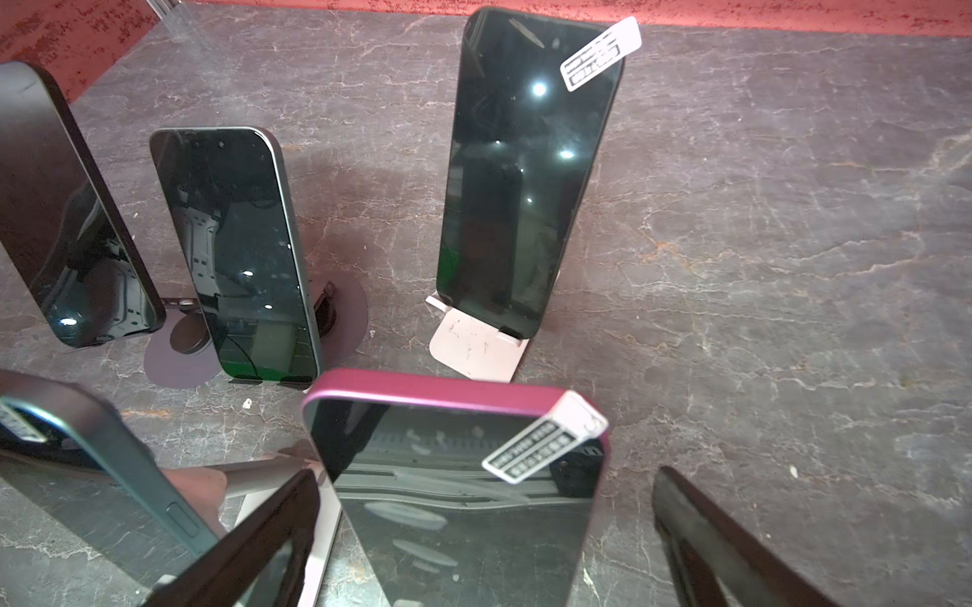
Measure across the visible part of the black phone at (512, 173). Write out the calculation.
Actual size ≈ 7.1 cm
Edges: (449, 163), (584, 186)
Apparent size = sqrt((584 - 449)^2 + (186 - 163)^2) = 137 px
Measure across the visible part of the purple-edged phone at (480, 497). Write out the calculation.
Actual size ≈ 6.7 cm
Edges: (333, 484), (591, 507)
Apparent size = sqrt((591 - 333)^2 + (507 - 484)^2) = 259 px
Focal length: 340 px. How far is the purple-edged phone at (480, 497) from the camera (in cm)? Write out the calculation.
Distance from the camera = focal length * actual size / apparent size = 340 * 6.7 / 259 = 8.8 cm
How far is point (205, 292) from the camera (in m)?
0.210
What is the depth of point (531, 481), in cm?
7.9
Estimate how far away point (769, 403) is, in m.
0.224
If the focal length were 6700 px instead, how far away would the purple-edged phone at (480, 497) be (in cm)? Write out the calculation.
Distance from the camera = focal length * actual size / apparent size = 6700 * 6.7 / 259 = 173.3 cm
